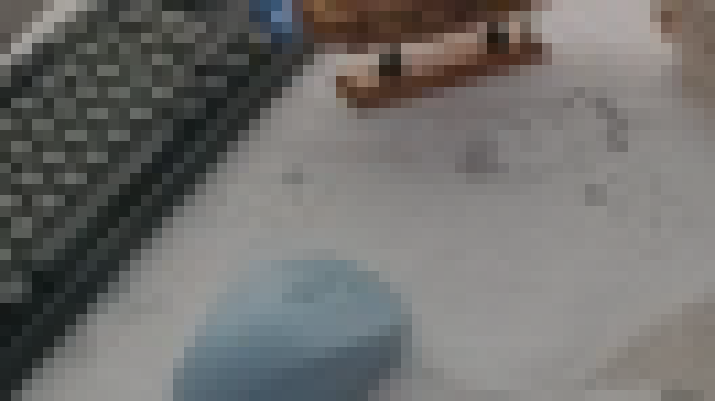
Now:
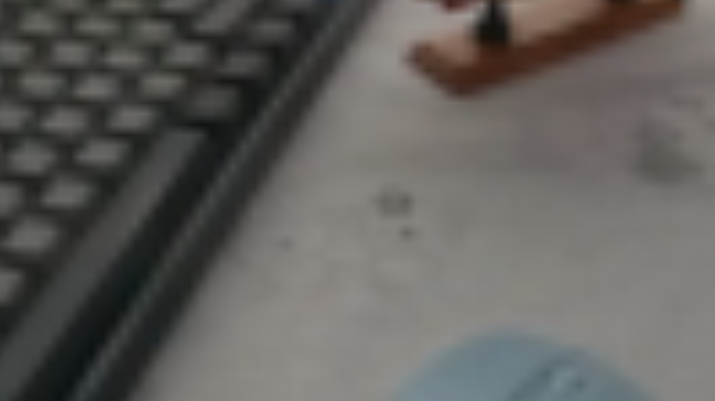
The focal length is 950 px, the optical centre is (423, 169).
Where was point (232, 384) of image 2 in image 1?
[175, 270]
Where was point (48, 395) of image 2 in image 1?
[66, 262]
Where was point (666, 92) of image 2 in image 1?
[505, 115]
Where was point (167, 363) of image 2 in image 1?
[142, 257]
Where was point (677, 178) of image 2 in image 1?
[486, 174]
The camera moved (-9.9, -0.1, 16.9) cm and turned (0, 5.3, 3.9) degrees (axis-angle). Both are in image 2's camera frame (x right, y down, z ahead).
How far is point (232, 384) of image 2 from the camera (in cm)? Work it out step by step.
Match in image 1: (175, 270)
Lens distortion: too large to triangulate
Depth ≈ 24.1 cm
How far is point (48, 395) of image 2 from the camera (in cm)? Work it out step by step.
Match in image 1: (66, 262)
Lens distortion: too large to triangulate
Depth ≈ 20.2 cm
